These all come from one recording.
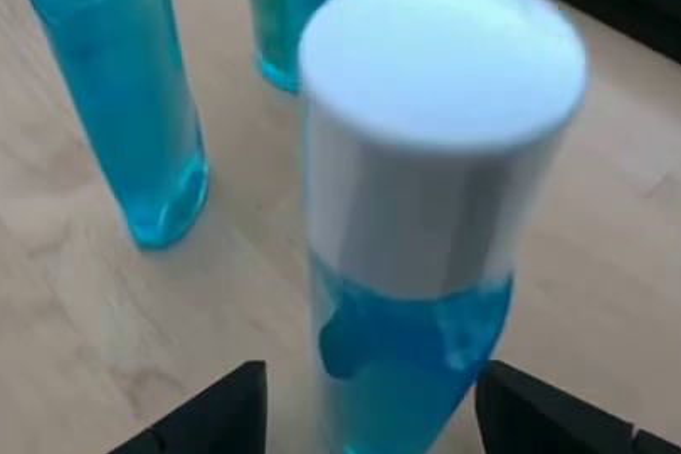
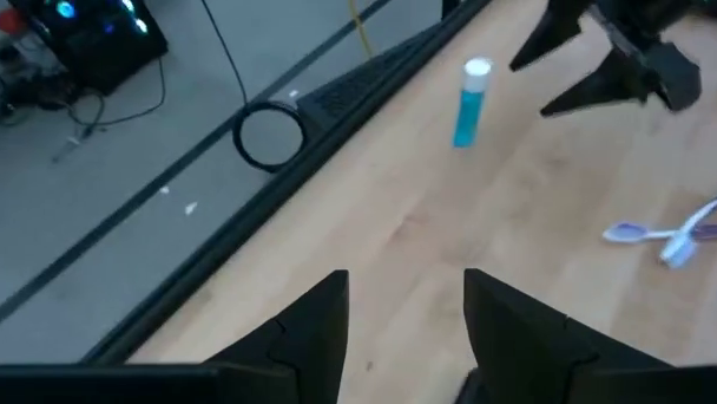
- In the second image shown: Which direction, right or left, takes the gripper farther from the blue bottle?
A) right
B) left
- B)
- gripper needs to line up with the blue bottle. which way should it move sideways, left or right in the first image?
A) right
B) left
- B)
